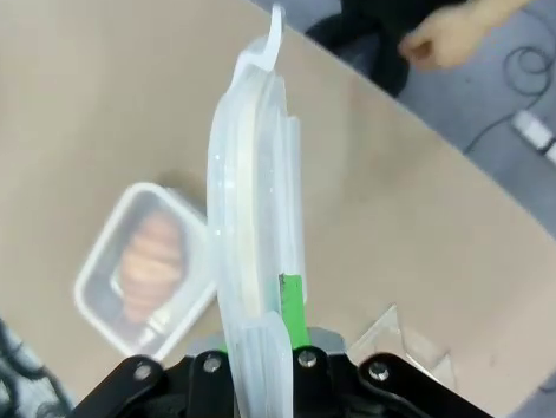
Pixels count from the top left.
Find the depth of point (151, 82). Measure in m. 0.489
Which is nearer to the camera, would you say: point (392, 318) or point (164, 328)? point (392, 318)
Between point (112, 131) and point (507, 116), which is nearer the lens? point (112, 131)
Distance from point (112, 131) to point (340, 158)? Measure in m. 0.290
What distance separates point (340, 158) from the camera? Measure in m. 0.420
